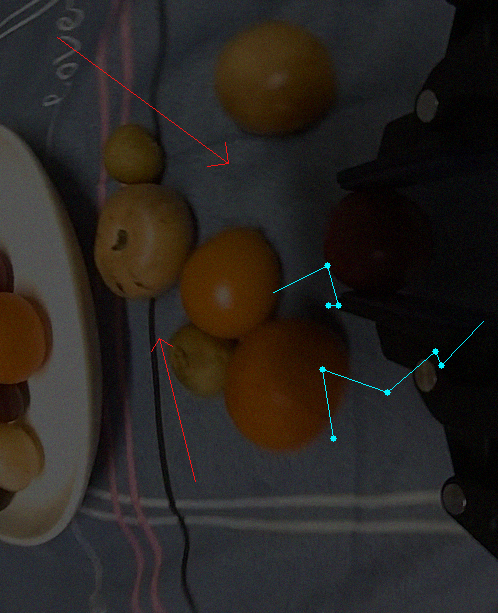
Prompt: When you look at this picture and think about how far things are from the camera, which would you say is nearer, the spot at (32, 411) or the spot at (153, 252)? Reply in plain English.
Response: The spot at (153, 252), I think.

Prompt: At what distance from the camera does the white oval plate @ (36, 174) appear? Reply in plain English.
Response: The white oval plate @ (36, 174) sits about 15.4 cm away.

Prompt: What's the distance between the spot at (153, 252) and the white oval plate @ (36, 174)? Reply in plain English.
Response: 6.5 cm

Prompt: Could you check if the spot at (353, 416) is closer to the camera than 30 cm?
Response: Yes

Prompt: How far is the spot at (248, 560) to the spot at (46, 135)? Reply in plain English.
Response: Roughly 24.1 cm.

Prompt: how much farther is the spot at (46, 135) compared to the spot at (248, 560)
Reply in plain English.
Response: 2.7 cm, approximately.

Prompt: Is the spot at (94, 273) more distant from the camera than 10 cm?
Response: Yes

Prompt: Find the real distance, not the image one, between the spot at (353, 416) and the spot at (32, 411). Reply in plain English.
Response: roughly 17.0 cm

